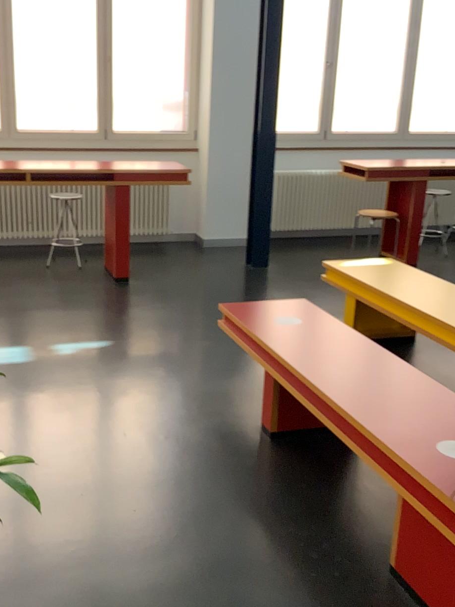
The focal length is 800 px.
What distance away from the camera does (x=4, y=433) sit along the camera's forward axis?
359 cm

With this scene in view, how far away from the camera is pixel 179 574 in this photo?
2605 mm

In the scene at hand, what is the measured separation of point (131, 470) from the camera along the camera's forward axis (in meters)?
3.27

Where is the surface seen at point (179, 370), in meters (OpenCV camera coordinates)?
(-0.27, 0.37, 4.39)

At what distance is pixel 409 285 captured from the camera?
4769 mm

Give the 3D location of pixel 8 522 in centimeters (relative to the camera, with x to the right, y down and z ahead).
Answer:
(-79, 79, 282)

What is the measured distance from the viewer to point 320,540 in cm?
285

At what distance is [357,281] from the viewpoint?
482 centimetres

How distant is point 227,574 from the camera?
262 centimetres

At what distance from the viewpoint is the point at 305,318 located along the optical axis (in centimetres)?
390

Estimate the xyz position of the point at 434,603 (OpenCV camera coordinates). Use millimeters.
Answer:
(633, 918, 2434)

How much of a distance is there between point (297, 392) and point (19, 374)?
1.72m

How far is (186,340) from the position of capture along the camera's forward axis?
4872mm
